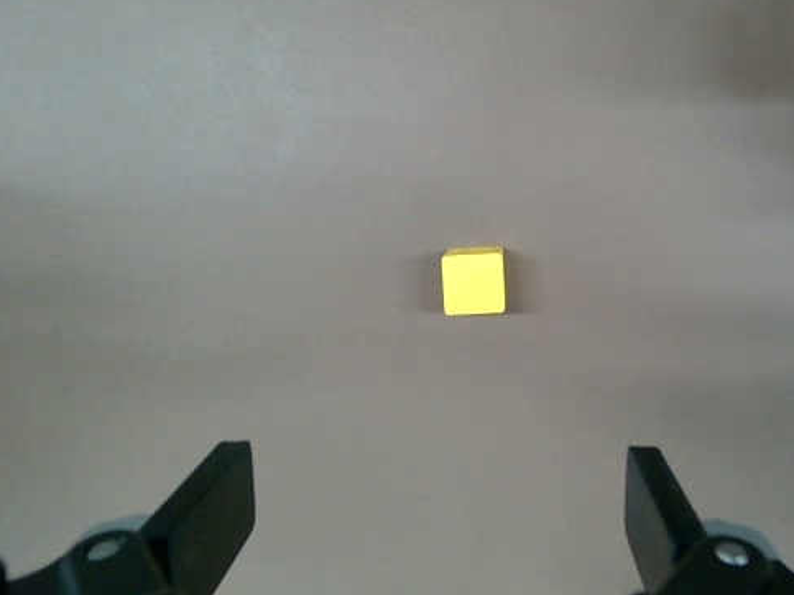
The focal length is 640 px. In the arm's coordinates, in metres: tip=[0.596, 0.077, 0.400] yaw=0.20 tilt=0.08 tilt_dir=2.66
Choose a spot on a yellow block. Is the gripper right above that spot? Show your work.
Yellow block: pixel (474, 270)
Spot straight below the gripper: (497, 275)
Error right in the image ≈ -0.019 m
Error up in the image ≈ 0.005 m
Image right, in the arm's axes = (cos(yaw), sin(yaw)) = (cos(0.20), sin(0.20)) = (0.980, 0.199)
Image up, in the arm's axes = (-sin(yaw), cos(yaw)) = (-0.199, 0.980)
Move = error right × image right + error up × image up = -0.019 × (0.980, 0.199) + 0.005 × (-0.199, 0.980) = (-0.020, 0.001) m
Goal = tip + move = (0.596, 0.077) + (-0.020, 0.001) = (0.576, 0.078) m
Distance to move = √((-0.020)² + 0.001²) = 0.02002 m
Lined up (within 0.02 m)? 0.02002 ≥ 0.02, so no
